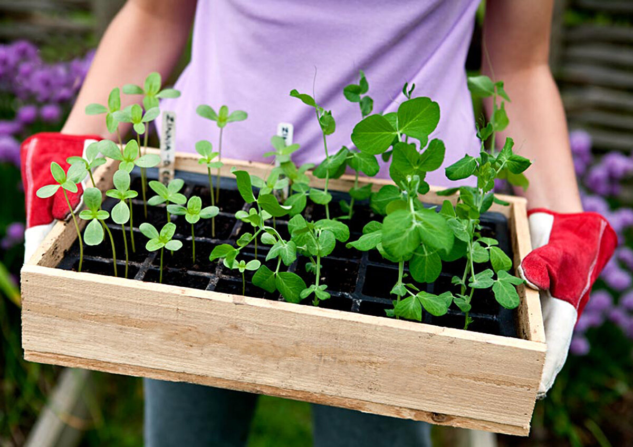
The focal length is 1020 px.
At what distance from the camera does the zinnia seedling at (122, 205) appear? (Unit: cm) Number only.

82.4

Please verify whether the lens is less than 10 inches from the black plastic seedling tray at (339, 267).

no

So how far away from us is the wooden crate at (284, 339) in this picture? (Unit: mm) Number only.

794

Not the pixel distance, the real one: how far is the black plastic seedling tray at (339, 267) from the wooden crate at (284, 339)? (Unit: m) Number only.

0.110

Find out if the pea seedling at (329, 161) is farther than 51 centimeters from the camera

yes

